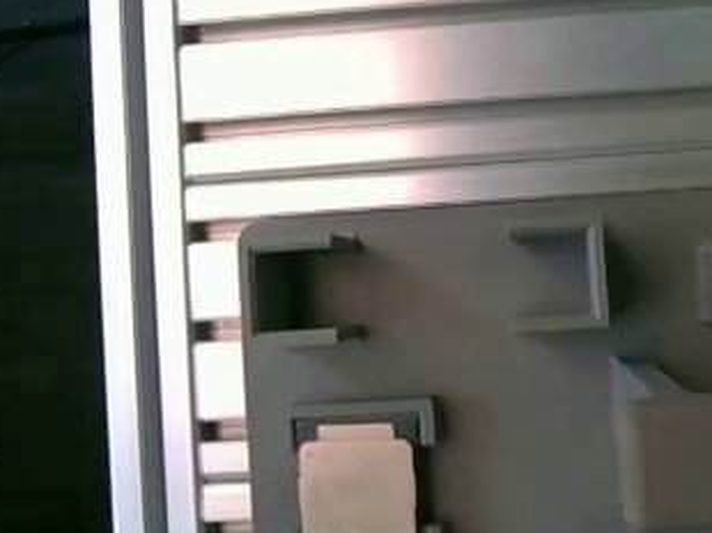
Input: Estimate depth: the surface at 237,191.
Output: 37.6 cm from the camera.
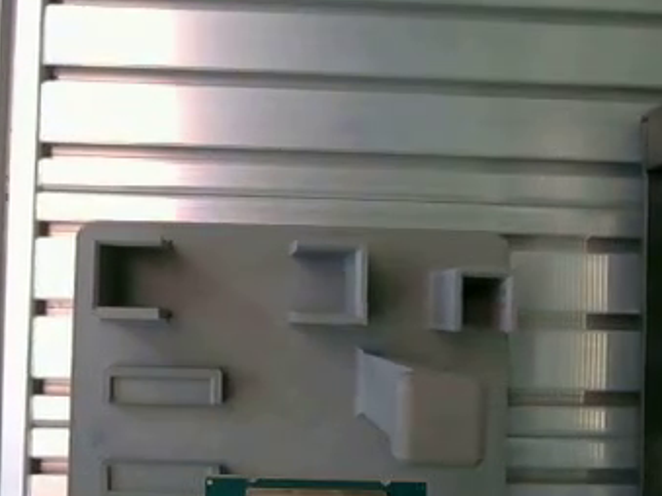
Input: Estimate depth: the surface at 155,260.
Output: 38.1 cm from the camera.
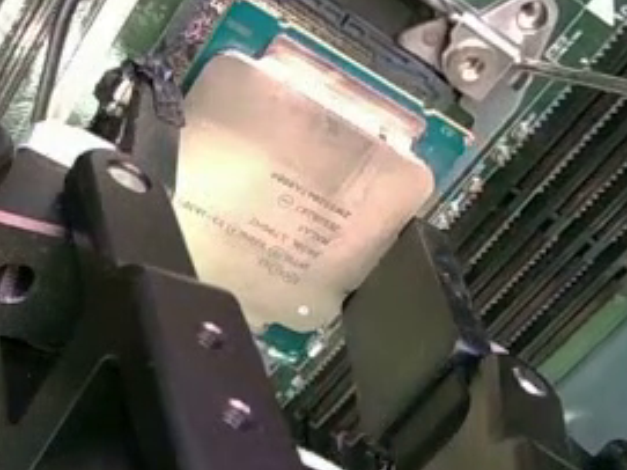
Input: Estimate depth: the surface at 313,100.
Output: 14.5 cm from the camera.
